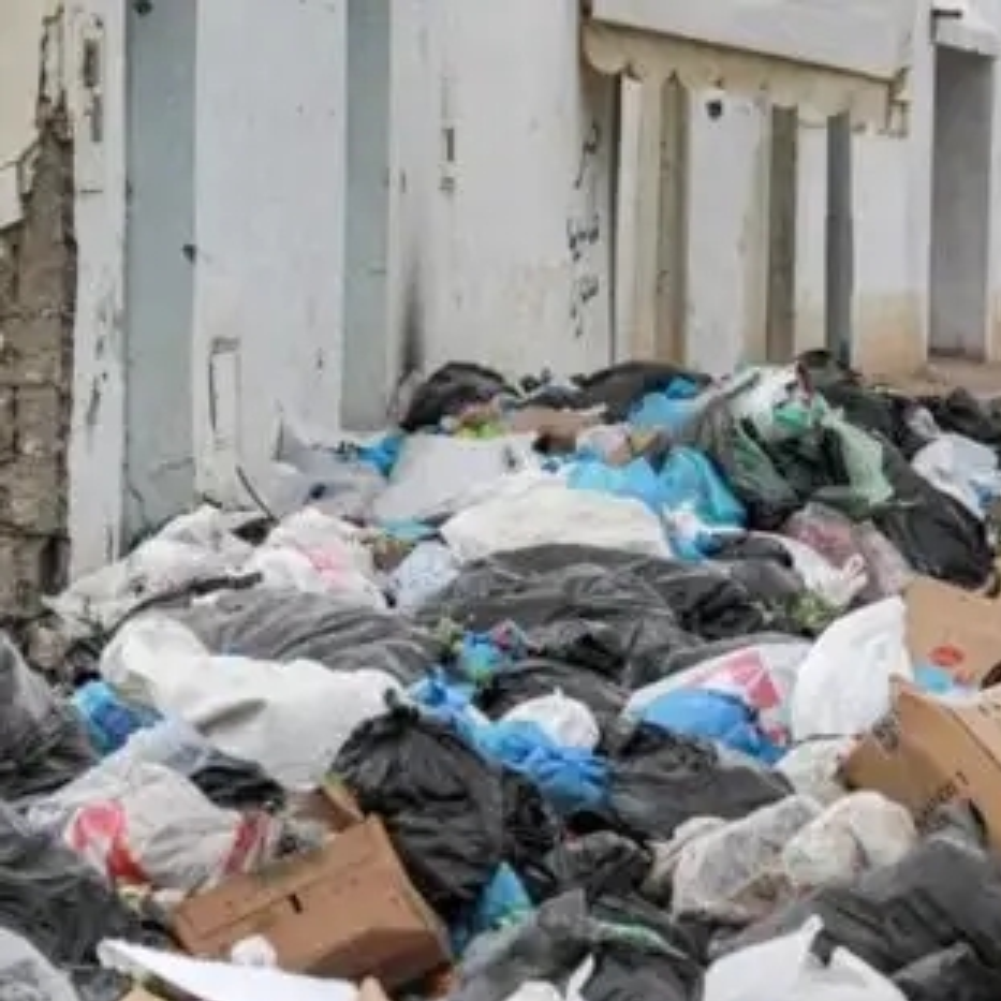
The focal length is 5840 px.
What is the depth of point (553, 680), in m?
14.388
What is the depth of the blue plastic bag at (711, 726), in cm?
1399.5
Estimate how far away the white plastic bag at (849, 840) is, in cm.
1092.5
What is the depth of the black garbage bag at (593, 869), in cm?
1123.7
